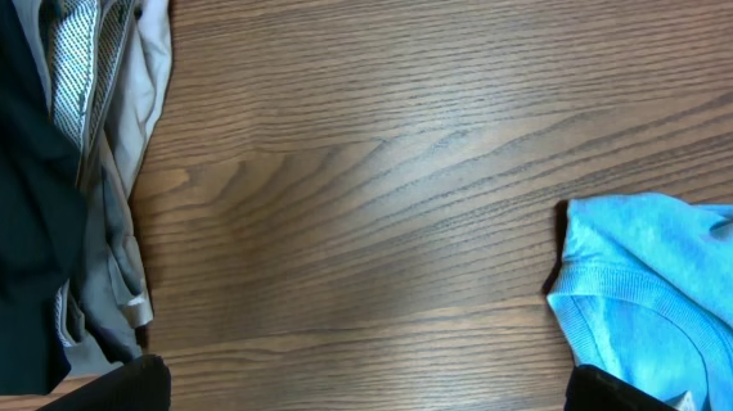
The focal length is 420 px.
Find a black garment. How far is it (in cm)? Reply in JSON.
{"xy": [22, 207], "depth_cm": 16.4}
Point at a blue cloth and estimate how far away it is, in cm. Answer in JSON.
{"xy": [665, 296], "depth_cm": 25.8}
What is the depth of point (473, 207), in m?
0.28
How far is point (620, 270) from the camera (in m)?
0.26
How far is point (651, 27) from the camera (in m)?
0.27
